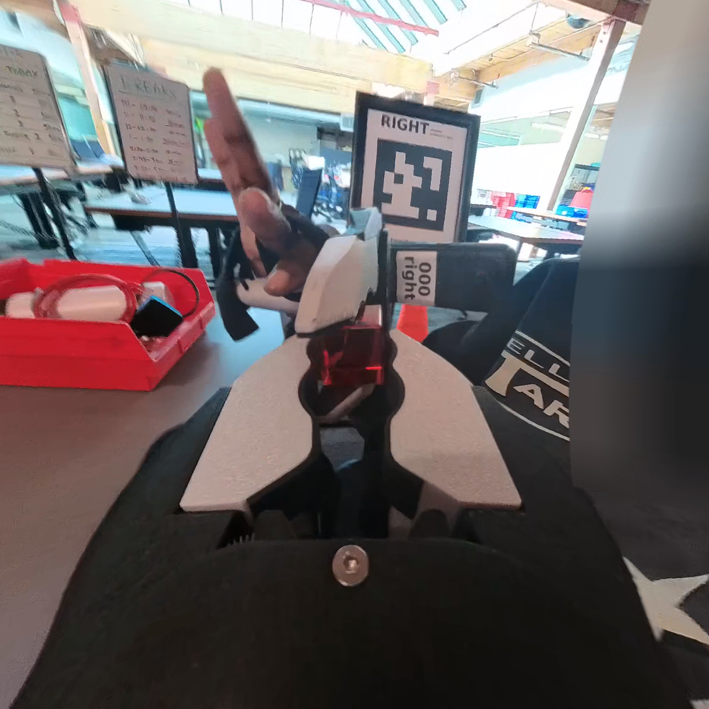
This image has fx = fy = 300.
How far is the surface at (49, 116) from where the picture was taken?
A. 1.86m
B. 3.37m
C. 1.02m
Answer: C
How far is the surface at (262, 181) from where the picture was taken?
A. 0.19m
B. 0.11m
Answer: A
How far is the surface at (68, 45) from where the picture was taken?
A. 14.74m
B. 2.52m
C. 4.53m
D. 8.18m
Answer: C
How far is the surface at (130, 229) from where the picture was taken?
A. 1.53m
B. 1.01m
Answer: A
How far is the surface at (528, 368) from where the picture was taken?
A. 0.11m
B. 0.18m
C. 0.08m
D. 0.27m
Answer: D
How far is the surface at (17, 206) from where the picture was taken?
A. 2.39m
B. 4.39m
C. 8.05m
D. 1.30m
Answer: B
